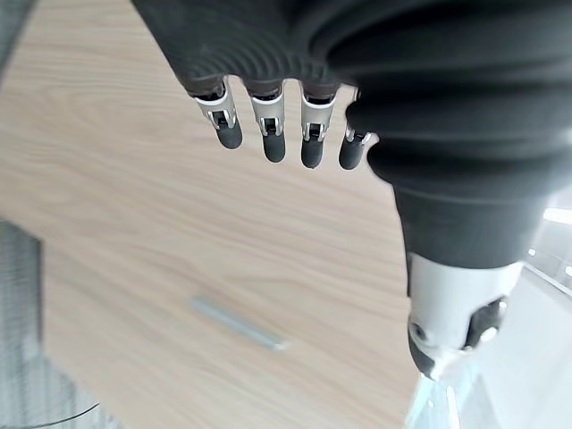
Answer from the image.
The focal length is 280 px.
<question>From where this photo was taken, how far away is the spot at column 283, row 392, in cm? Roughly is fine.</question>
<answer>~41 cm.</answer>
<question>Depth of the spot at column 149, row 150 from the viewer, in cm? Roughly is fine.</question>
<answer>~46 cm.</answer>
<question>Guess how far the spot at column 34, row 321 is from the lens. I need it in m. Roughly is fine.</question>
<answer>~0.70 m.</answer>
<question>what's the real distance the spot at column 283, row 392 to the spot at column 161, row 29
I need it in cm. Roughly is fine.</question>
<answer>~45 cm.</answer>
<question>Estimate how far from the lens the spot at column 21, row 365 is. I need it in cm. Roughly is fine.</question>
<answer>~70 cm.</answer>
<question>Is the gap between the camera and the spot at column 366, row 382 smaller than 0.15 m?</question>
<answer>No.</answer>
